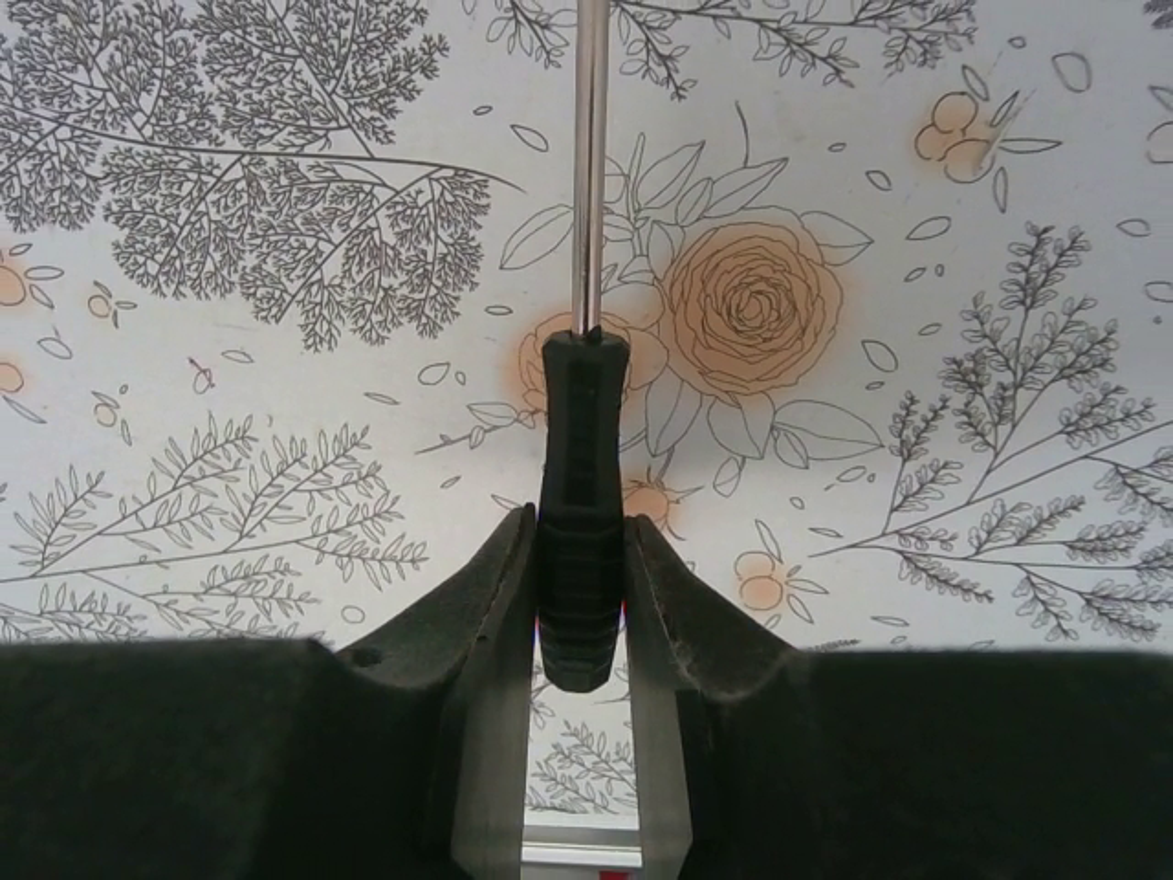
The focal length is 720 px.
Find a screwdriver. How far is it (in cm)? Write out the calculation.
Pixel: (580, 495)
Edge pixels: (545, 345), (627, 347)
Size in the image = √((627 − 545)² + (347 − 345)²) = 82 px
Actual size ≈ 1.5 cm
Depth = focal length × actual size ÷ size in the image = 720 × 1.5 ÷ 82 = 13.2 cm
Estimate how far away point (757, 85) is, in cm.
14.3
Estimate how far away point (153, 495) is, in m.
0.191
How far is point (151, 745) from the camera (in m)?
0.031
